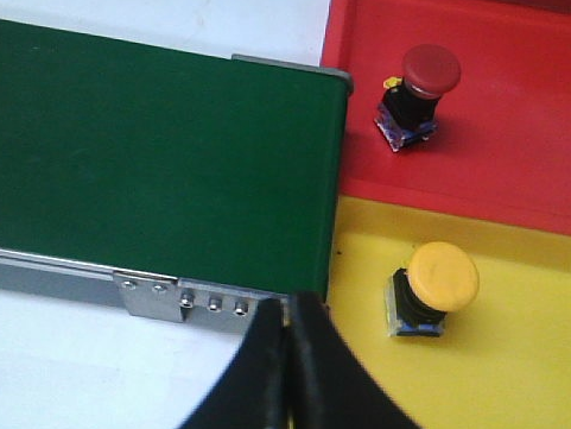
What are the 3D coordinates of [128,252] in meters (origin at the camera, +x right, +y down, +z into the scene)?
(-0.082, 0.020, 0.307)

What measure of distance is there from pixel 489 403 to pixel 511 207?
12.1 centimetres

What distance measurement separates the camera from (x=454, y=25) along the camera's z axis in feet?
1.613

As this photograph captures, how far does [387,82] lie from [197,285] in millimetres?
205

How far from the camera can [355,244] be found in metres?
0.395

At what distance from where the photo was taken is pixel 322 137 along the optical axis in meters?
0.348

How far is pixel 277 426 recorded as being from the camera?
0.074 m

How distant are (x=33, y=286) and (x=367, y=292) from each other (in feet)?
0.686

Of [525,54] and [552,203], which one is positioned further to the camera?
[525,54]

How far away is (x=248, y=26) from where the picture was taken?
0.471m

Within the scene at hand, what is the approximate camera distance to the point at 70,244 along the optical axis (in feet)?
1.003

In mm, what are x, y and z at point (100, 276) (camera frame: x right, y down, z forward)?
(-97, 32, 309)

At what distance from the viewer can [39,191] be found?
0.317 metres

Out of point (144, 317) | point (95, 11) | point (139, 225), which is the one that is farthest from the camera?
point (95, 11)

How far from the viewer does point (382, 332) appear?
0.371 meters

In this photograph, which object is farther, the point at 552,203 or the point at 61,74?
the point at 552,203

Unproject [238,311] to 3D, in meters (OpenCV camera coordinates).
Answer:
(-0.025, 0.051, 0.311)

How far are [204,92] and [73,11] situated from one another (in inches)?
7.23

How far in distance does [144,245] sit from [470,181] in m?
0.239

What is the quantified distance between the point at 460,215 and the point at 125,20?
0.981 feet

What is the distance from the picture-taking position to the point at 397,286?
0.353m

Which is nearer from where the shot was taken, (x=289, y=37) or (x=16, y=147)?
(x=16, y=147)

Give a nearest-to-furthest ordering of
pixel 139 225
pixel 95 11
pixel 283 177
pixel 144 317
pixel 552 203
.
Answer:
1. pixel 139 225
2. pixel 283 177
3. pixel 144 317
4. pixel 552 203
5. pixel 95 11
